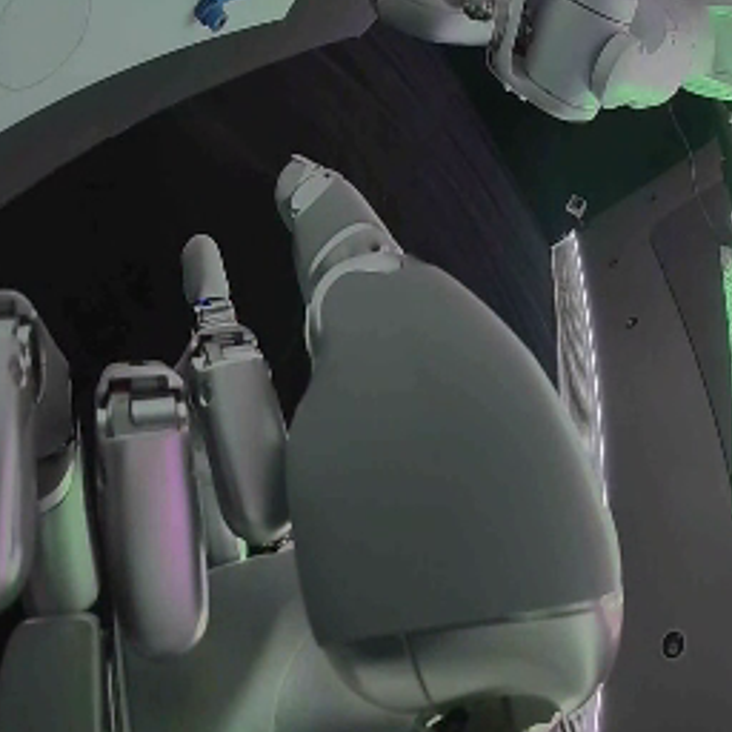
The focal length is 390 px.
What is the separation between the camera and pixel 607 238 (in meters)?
2.249

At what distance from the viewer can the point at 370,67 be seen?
146.1 centimetres

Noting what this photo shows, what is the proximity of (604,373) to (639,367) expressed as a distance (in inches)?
6.94

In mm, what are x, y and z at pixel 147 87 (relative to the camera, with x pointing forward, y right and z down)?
(262, -187, -195)

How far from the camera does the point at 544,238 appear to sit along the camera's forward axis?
8.398ft

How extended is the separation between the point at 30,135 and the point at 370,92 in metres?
1.501

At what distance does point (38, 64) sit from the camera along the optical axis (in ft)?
0.435

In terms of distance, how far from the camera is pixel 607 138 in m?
2.180

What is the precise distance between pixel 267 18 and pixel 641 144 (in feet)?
9.425

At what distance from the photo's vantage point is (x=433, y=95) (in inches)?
75.28

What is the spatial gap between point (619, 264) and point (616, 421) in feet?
3.157

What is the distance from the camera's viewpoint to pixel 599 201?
7.792 feet

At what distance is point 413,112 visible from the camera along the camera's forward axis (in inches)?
65.90

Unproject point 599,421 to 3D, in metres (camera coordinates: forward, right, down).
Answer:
(1.572, 1.046, 0.211)

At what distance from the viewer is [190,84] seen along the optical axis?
0.322 meters

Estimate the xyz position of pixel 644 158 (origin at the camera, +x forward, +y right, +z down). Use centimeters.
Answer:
(218.2, 199.7, -109.4)

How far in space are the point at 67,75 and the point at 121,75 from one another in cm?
7.1
